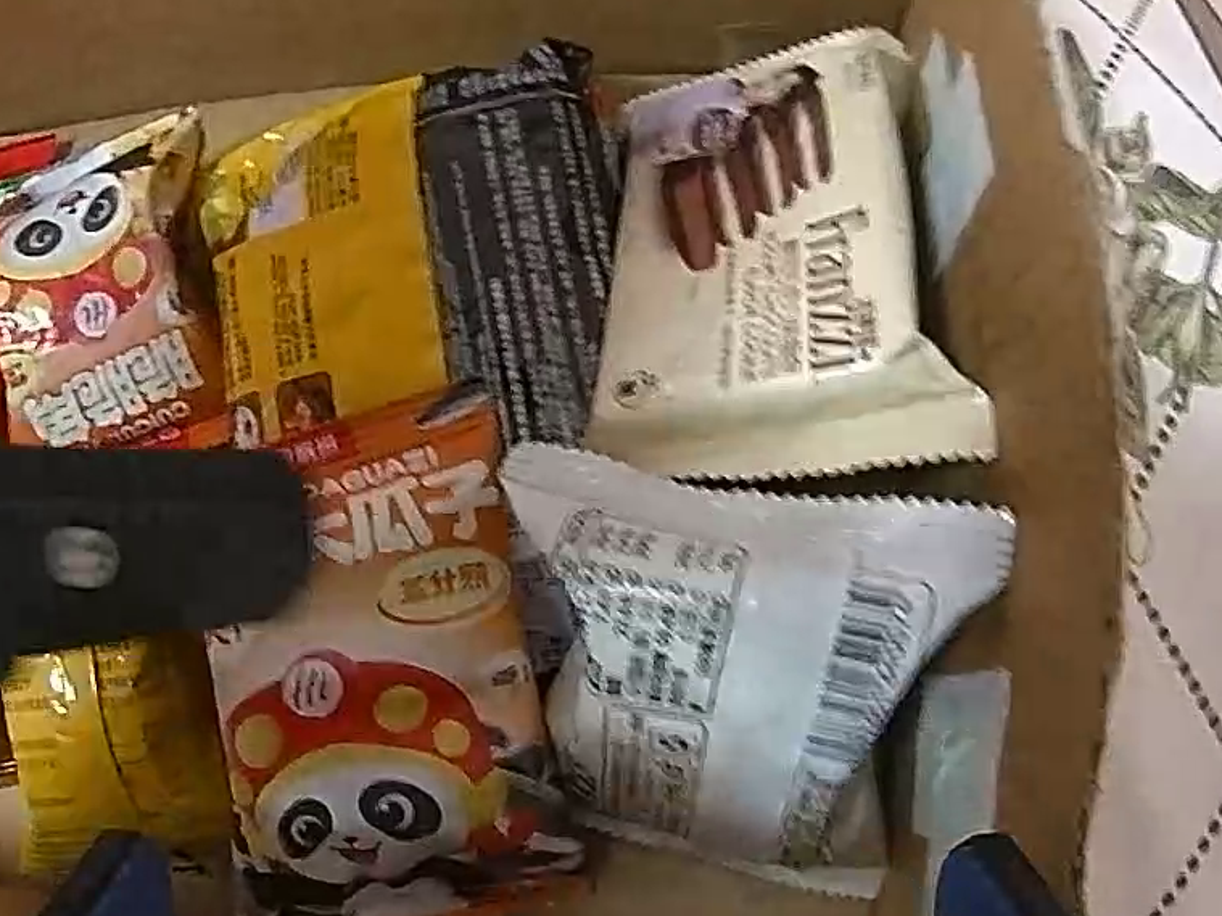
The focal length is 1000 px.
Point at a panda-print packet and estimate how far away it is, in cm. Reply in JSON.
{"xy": [383, 746], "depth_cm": 18.1}
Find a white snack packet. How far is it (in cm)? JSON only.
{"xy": [751, 636], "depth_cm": 15.4}
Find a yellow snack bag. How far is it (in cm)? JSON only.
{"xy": [116, 731], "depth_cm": 18.8}
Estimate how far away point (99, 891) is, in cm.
9.3
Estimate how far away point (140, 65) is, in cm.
24.4
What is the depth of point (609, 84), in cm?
23.7
